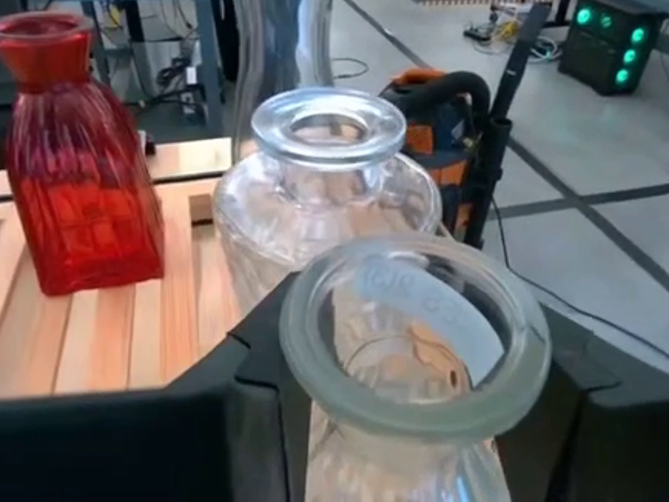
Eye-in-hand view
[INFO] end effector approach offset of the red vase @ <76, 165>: 96 millimetres.
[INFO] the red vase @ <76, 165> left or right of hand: Left.
